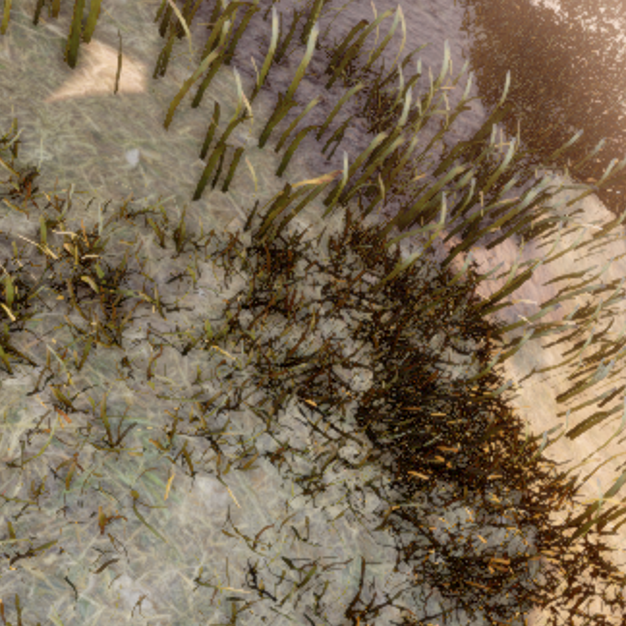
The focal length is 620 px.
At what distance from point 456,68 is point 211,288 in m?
8.38

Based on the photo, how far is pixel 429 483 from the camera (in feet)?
20.1

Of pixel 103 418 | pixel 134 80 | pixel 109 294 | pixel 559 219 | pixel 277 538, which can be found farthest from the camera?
pixel 559 219

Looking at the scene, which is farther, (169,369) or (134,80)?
(134,80)

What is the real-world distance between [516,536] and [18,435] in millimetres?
4832

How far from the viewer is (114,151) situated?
611 centimetres

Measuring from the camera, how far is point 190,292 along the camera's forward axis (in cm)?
549

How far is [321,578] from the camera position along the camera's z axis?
4918 mm

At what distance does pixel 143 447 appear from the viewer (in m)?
4.37

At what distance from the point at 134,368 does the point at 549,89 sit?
485 inches

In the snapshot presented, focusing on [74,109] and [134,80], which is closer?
[74,109]

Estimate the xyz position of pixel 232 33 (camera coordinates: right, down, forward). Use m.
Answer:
(-0.89, -3.23, 8.37)

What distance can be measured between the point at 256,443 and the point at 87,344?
56.5 inches

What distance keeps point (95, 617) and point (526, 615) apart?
13.3ft

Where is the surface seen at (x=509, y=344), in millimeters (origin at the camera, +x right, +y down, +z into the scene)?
(2622, 461, 8013)

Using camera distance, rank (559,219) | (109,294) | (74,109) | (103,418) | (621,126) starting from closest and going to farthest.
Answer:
1. (103,418)
2. (109,294)
3. (74,109)
4. (559,219)
5. (621,126)

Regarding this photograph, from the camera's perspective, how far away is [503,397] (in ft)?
25.1

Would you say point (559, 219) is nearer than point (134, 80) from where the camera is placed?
No

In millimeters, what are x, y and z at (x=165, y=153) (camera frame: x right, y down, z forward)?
(-1344, -1414, 6436)

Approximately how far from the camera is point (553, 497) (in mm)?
6587

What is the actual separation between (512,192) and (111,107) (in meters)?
6.50

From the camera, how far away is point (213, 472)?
15.1 ft

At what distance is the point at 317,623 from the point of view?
4.71m
